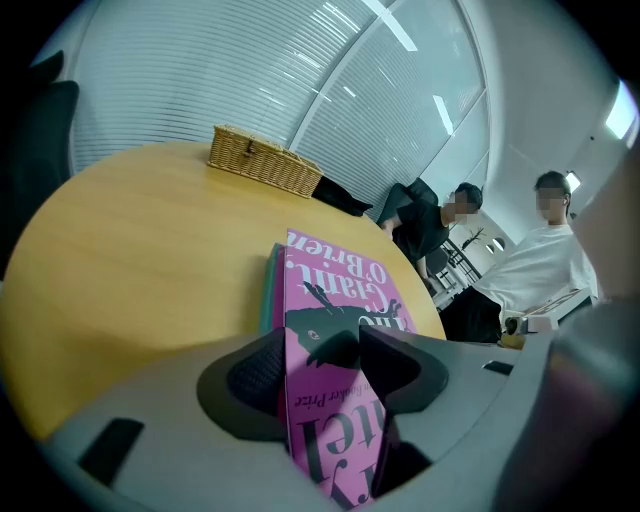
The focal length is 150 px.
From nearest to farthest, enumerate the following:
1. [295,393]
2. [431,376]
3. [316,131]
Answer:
1. [431,376]
2. [295,393]
3. [316,131]

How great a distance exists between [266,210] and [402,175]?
115.9cm

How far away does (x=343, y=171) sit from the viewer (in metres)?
0.803

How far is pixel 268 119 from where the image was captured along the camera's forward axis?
1.520 ft

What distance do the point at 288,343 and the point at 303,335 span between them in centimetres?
1.1

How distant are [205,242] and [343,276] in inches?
6.59

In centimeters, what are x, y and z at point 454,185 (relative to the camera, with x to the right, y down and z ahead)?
(169.1, -89.3, 144.0)

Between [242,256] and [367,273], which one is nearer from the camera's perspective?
[367,273]

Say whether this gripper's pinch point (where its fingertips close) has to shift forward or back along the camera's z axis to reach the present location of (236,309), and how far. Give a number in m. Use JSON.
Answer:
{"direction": "forward", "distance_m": 0.020}

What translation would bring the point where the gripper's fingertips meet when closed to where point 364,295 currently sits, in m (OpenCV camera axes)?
(0.029, -0.019, 0.014)

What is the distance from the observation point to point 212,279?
136mm

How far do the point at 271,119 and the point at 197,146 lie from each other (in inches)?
12.28

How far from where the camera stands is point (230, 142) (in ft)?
0.859

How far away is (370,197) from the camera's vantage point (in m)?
1.059

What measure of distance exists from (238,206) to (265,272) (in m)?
0.148

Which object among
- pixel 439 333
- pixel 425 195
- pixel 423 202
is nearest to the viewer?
pixel 439 333

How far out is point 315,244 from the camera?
13.1cm

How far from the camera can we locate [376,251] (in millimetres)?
426

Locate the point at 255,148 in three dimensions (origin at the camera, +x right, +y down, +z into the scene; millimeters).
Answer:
(-151, -248, 290)

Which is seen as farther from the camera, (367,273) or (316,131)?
(316,131)

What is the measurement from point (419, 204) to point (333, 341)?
3.234 ft

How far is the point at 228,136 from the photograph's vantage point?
0.251 m

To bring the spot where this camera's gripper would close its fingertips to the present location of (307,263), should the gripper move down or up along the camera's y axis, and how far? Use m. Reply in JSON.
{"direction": "up", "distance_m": 0.047}

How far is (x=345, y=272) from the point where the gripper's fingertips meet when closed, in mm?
45

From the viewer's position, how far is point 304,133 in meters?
0.568

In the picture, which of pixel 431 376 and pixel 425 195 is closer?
pixel 431 376

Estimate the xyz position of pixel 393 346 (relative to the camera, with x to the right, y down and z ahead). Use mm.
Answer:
(34, 43, 61)
